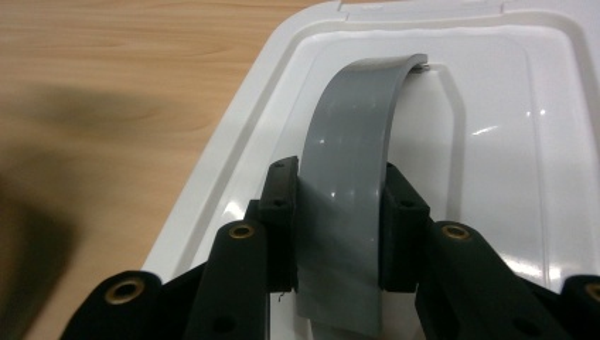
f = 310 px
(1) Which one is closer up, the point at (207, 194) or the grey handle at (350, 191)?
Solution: the grey handle at (350, 191)
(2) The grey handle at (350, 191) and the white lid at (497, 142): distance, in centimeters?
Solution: about 10.2 cm
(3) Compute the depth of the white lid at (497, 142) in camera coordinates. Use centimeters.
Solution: about 14.7 cm
